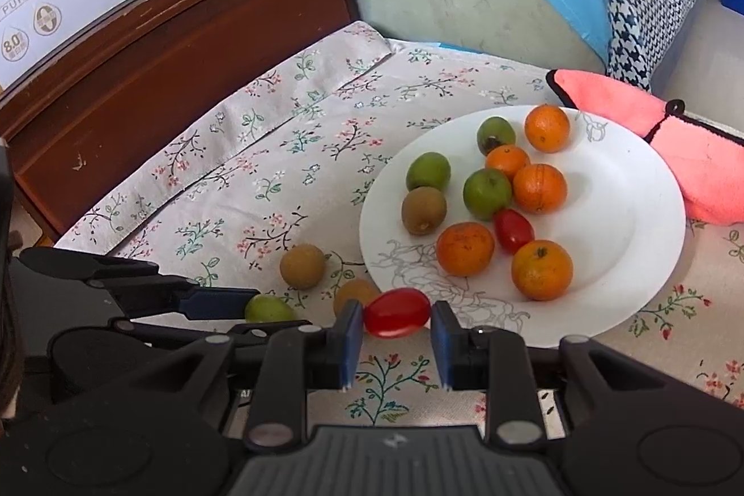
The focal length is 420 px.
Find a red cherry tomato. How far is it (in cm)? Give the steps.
Pixel: (397, 312)
Edge pixels: (391, 290), (403, 336)
Size in pixels = √((403 − 391)² + (336 − 290)²) = 48 px
Real size ≈ 1.7 cm
Depth = focal length × real size ÷ size in pixels = 420 × 1.7 ÷ 48 = 14.9 cm
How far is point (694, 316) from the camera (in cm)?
18.2
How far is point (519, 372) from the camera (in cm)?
7.6
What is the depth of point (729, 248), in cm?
20.1
